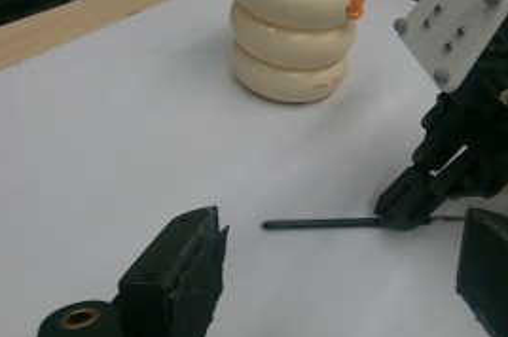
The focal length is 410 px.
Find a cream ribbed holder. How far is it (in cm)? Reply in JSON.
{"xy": [292, 17], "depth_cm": 28.3}
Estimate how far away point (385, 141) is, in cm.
33.0
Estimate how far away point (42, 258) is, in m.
0.23
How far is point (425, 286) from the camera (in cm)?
24.8
